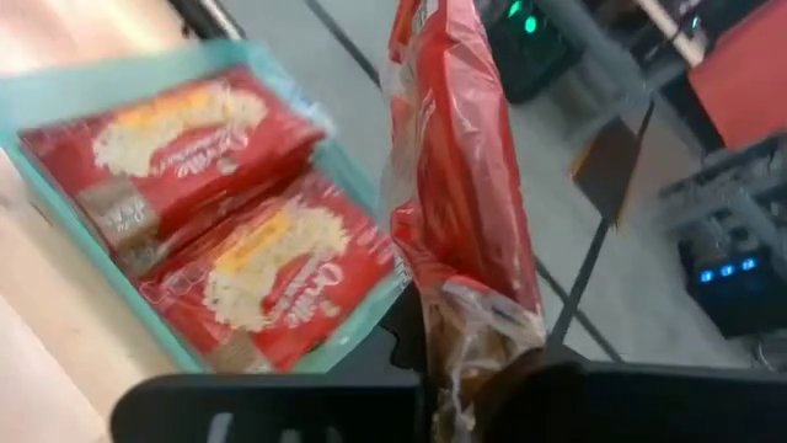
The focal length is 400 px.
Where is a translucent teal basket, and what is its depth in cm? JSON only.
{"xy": [53, 96], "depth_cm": 25.6}
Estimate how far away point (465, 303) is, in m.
0.079
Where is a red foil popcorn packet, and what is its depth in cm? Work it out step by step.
Location: (261, 288)
Endpoints: (192, 344), (357, 206)
Size in the image = sqrt((357 - 192)^2 + (344 - 206)^2) = 215 px
True size ≈ 14.8 cm
Distance from the camera = focal length * true size / size in the image = 400 * 14.8 / 215 = 27.5 cm
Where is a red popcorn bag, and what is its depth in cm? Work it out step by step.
Location: (162, 161)
Endpoints: (77, 205), (263, 85)
Size in the image = sqrt((263 - 77)^2 + (205 - 85)^2) = 221 px
True size ≈ 16.0 cm
Distance from the camera = focal length * true size / size in the image = 400 * 16.0 / 221 = 29.0 cm
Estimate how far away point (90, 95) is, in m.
0.272
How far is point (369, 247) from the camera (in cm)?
30.4
